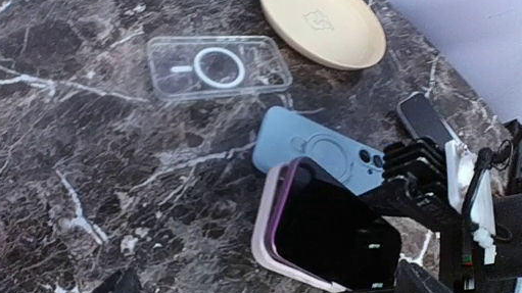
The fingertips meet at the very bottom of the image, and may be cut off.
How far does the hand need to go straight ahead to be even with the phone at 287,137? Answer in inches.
Close to 9.3 inches.
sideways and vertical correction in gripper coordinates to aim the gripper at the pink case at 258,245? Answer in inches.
Move the gripper 0.2 inches left and 2.9 inches down.
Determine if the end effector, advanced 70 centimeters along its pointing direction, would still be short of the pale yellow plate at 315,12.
No.
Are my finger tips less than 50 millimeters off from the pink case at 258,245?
No.
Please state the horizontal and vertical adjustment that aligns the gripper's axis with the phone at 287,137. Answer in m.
In the gripper's own frame, pointing the fingers straight at the phone at 287,137 calls for a shift of 0.023 meters right and 0.081 meters down.
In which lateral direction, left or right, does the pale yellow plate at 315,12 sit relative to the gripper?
Easy: right.
